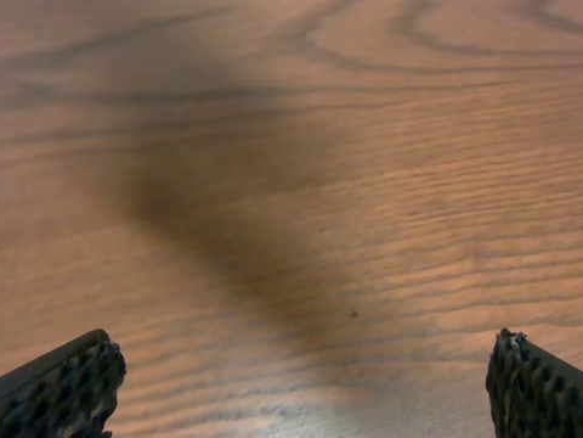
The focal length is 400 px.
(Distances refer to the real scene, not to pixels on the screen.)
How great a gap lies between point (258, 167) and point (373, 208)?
0.278 feet

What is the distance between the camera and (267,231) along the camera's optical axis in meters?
0.266

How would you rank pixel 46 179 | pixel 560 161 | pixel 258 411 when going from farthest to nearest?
pixel 560 161 > pixel 46 179 > pixel 258 411

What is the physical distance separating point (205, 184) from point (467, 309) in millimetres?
197

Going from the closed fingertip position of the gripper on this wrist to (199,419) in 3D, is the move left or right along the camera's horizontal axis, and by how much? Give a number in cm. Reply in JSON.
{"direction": "left", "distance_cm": 5.9}

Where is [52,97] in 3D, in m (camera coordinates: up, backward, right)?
(0.083, -0.277, -0.164)

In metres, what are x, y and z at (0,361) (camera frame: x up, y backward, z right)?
(-0.086, -0.243, -0.175)

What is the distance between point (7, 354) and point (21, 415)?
0.725 ft

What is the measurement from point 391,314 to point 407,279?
26 mm

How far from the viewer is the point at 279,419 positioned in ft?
0.801

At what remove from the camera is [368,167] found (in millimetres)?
278

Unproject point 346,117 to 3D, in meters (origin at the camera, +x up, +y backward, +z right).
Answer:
(0.073, -0.284, 0.040)

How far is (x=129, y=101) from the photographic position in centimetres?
27.9

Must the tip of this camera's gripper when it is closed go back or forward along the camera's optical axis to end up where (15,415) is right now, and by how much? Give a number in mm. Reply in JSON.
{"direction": "back", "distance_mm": 27}

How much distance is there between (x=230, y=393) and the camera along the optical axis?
24.6 cm

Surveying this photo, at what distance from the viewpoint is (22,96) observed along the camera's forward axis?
276 millimetres

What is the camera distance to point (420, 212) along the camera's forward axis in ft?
0.897

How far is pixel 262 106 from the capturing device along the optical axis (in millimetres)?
283

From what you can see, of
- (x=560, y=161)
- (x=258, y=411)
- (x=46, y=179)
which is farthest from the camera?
(x=560, y=161)

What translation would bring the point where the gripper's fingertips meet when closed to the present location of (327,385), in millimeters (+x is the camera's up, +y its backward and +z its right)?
(-72, -154, 20)

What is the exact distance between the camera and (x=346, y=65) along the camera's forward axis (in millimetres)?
292

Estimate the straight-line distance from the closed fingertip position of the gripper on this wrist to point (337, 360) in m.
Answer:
0.169

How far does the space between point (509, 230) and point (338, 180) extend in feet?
0.420

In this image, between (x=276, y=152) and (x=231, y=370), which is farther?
(x=276, y=152)

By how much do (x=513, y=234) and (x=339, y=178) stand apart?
131 millimetres
